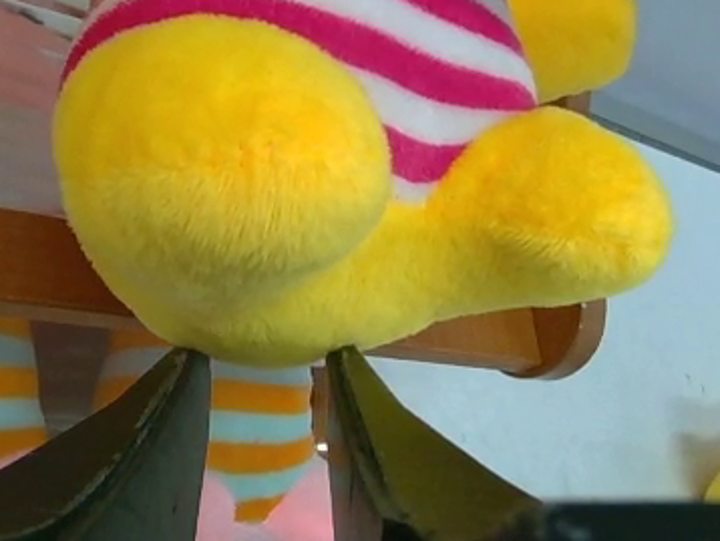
Guess how far the surface at column 550, row 37 is from the lens.
159 mm
Tell me which of the surface at column 129, row 361 and the surface at column 405, row 139 is more distant from the lens.
The surface at column 129, row 361
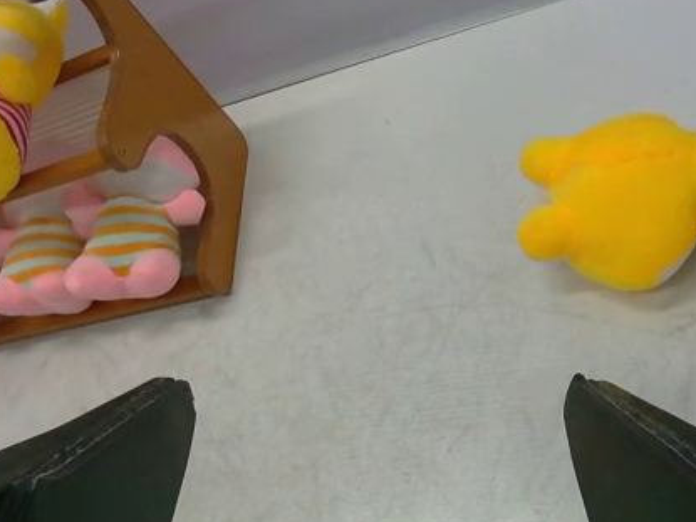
Guess how far the surface at column 342, row 183 is from the lens.
614 mm
Tell me which of the surface at column 203, row 433 and the surface at column 217, row 34 is more distant from the lens.
The surface at column 217, row 34
